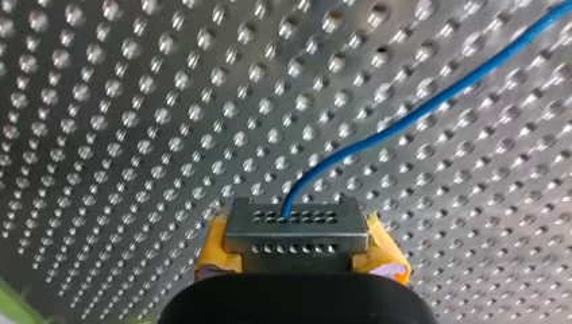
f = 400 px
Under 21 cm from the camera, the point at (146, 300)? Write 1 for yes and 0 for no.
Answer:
0
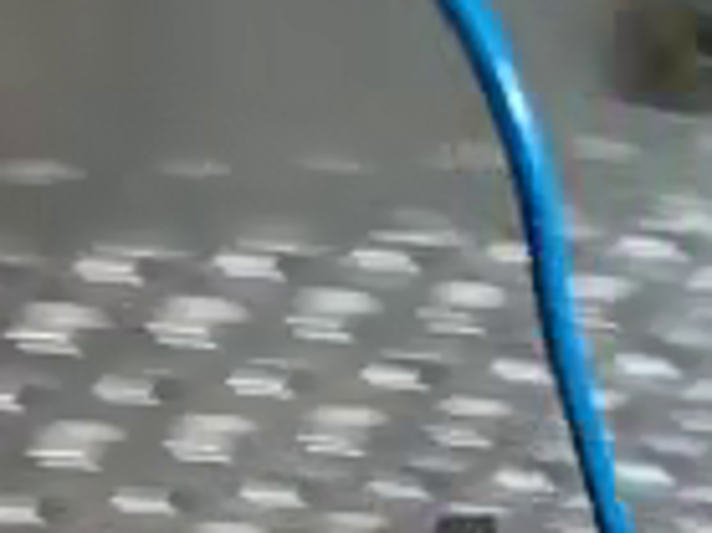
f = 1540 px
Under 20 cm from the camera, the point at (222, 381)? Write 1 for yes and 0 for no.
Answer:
0
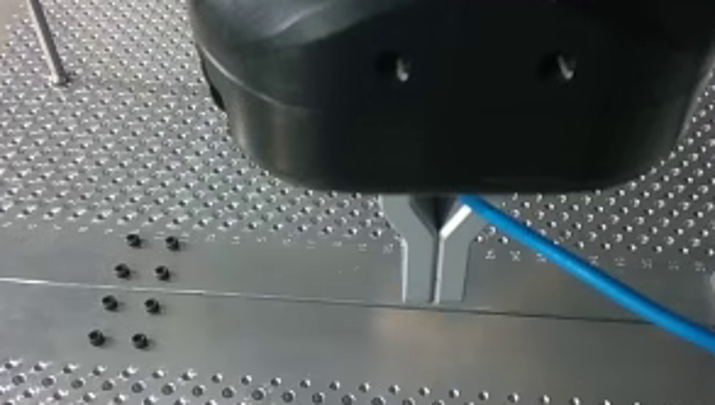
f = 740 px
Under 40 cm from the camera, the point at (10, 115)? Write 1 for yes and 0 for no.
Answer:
0
